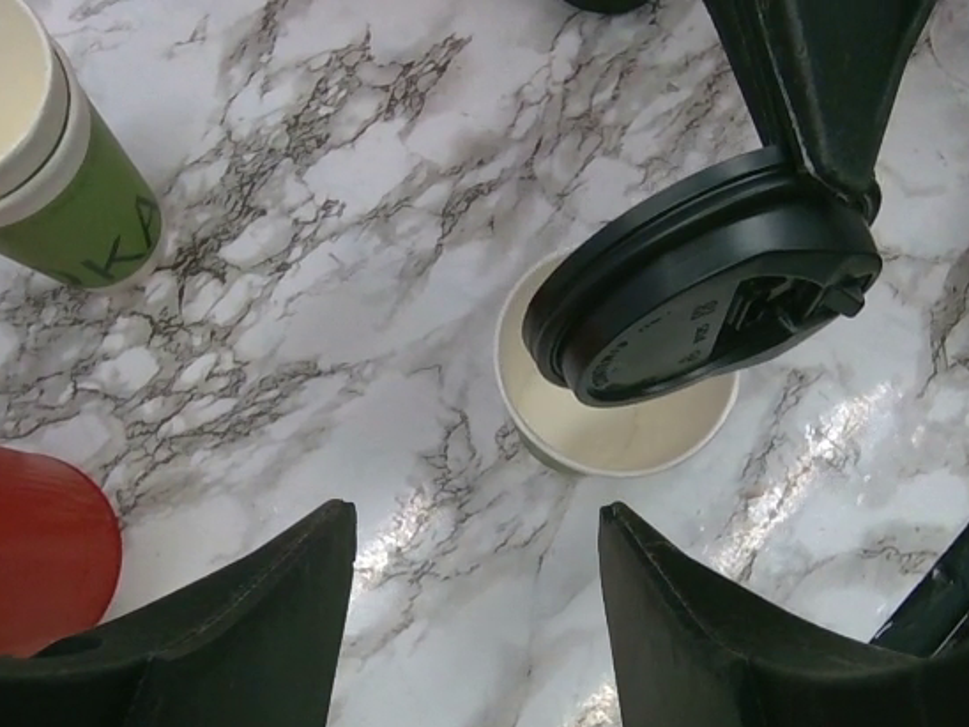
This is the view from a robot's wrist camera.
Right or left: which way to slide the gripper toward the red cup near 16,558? left
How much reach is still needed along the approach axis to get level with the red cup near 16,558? about 46 millimetres
